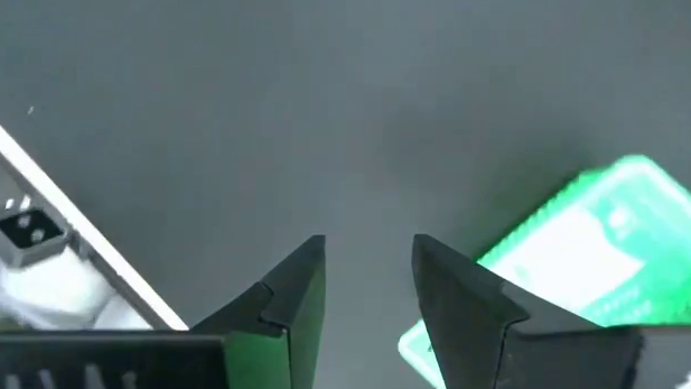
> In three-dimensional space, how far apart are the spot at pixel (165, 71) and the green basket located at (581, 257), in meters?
My estimate is 0.316 m.
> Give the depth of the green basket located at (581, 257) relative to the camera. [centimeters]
Roughly 21.6 cm.
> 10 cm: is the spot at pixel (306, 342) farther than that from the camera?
no
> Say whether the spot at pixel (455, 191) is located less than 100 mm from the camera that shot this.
no
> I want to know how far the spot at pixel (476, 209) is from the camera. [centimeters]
It's 23.2 cm away.
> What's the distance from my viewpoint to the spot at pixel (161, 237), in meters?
Looks like 0.327 m.
